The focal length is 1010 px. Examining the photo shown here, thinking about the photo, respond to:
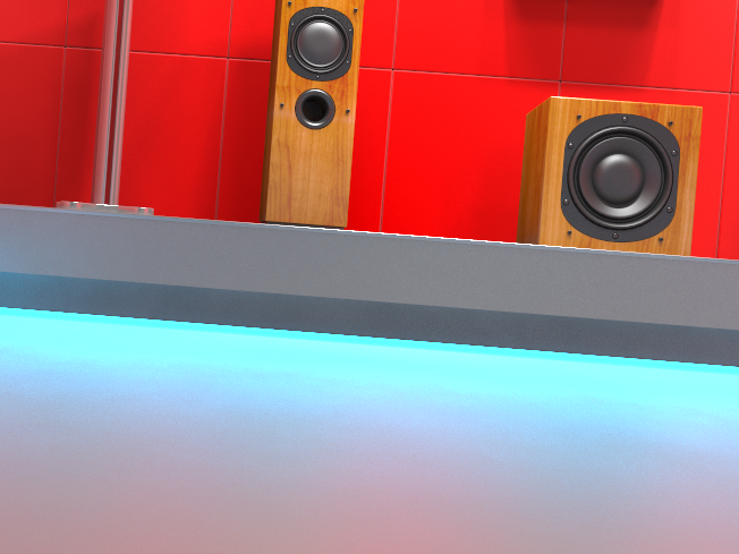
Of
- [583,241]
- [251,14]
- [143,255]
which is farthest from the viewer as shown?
[251,14]

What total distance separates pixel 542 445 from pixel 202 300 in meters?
1.35

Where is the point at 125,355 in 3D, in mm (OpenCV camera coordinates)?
(-431, 138, 1756)

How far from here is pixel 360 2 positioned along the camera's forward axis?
2.47 m

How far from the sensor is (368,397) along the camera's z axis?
4.98ft

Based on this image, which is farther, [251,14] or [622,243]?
[251,14]

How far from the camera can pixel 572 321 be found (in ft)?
8.05

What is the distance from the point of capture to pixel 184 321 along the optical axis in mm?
2444

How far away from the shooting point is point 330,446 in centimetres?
114

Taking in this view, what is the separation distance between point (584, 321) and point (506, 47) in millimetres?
977

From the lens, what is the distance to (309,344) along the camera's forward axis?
7.10ft

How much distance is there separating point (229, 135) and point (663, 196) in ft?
4.23

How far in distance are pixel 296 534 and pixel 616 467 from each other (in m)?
0.50

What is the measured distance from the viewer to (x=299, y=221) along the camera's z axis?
248 centimetres

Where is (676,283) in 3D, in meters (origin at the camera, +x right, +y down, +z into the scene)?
(0.67, 0.01, 2.25)

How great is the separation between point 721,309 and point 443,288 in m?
0.61

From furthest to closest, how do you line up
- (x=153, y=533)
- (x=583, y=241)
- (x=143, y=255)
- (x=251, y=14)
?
(x=251, y=14) > (x=583, y=241) > (x=143, y=255) > (x=153, y=533)

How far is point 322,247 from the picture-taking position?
224 cm

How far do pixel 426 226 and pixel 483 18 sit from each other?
64cm

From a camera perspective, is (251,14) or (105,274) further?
(251,14)

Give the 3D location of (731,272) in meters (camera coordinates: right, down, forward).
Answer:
(0.79, -0.01, 2.25)

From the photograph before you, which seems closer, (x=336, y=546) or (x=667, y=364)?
(x=336, y=546)

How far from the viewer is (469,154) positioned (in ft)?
9.92
